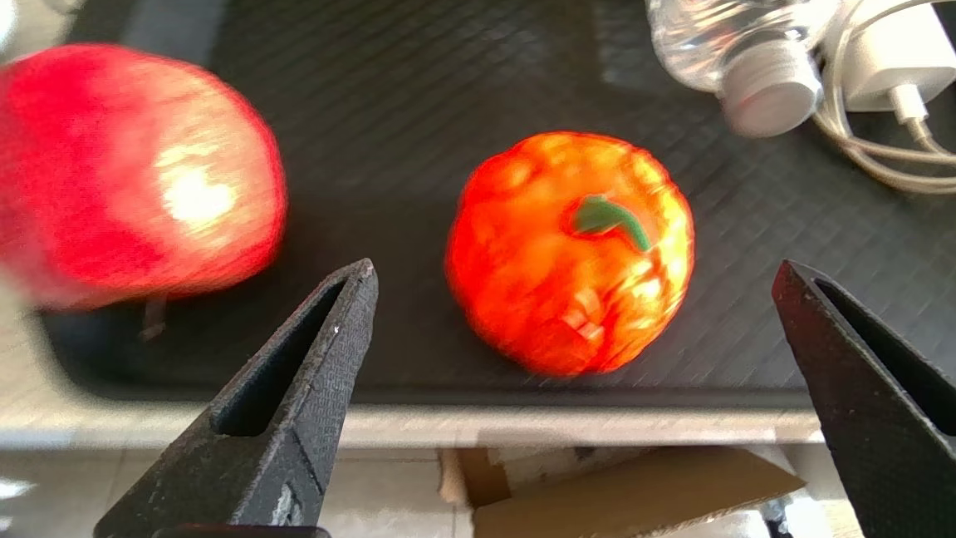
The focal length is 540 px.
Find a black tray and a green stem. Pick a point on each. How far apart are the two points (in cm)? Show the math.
Black tray: pixel (400, 83), depth ~ 24.5 cm
Green stem: pixel (603, 216), depth ~ 15.4 cm
Offset in the image plane ~ 10.7 cm
Depth offset = 24.5 - 15.4 = 9.1 cm
Straight-line distance = sqrt(offset in the image plane**2 + depth offset**2) = sqrt(10.7**2 + 9.1**2) = 14.0 cm
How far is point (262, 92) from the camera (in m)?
0.239
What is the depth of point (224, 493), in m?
0.066
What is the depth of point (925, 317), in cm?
21.1
